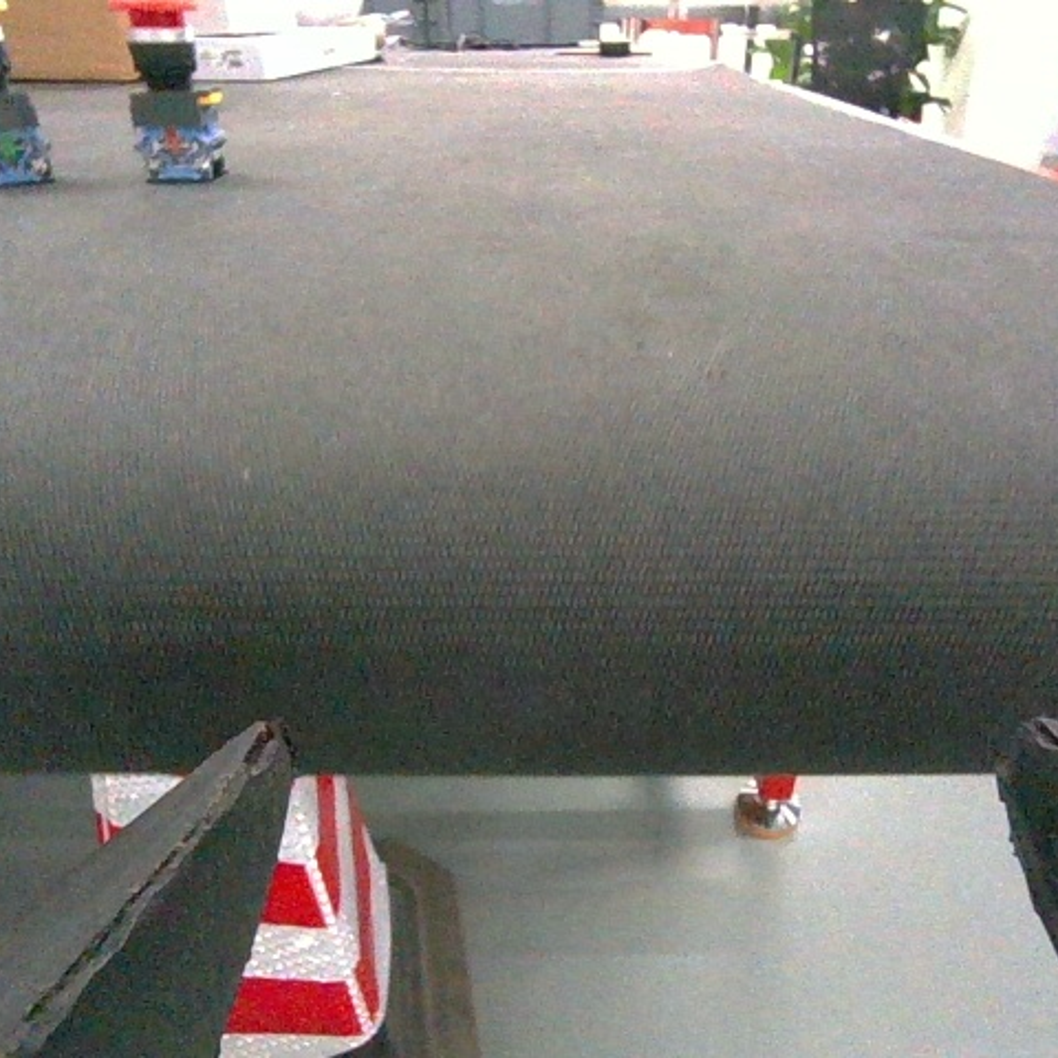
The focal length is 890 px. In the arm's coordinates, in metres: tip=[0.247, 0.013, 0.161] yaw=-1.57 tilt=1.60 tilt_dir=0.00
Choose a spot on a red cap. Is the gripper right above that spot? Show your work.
Red cap: pixel (162, 54)
Going straight down, the gripper lands at: (636, 800)
Offset right in the picture ≈ -0.185 m
Offset up in the picture ≈ 0.347 m
Picture right, in the arm's axes = (cos(yaw), sin(yaw)) = (cos(-1.57), sin(-1.57)) = (0.001, -1.000)
Picture up, in the arm's axes = (-sin(yaw), cos(yaw)) = (1.000, 0.001)
Move = offset right · picture right + offset up · picture up = -0.185 · (0.001, -1.000) + 0.347 · (1.000, 0.001) = (0.347, 0.185) m
Target = tip + move = (0.247, 0.013) + (0.347, 0.185) = (0.594, 0.198) m
Distance to move = √(0.347² + 0.185²) = 0.393 m
Lined up (within 0.02 m)? 0.393 ≥ 0.02, so no
